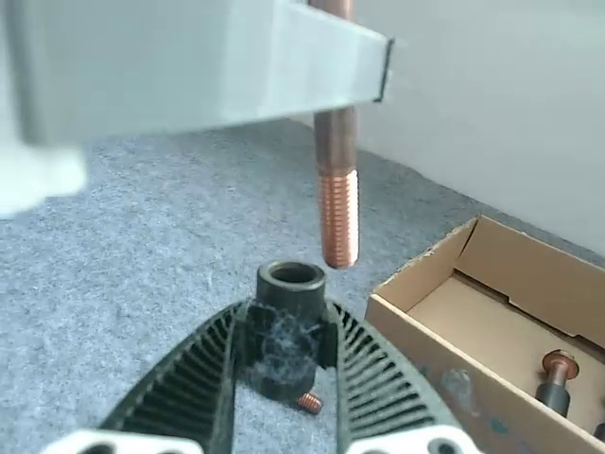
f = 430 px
In this image, the depth of the point at (72, 208) is roughly 390 millimetres.
The camera depth at the point at (439, 192) is 502 millimetres.
Between the point at (544, 286) and the point at (267, 130), the one more in the foreground is the point at (544, 286).
Looking through the camera, the point at (502, 112) is about 450 millimetres away.
The segment joining the point at (356, 435) and the point at (72, 208) has a length of 390 millimetres.
The camera sees the point at (356, 435) at a depth of 78 millimetres.
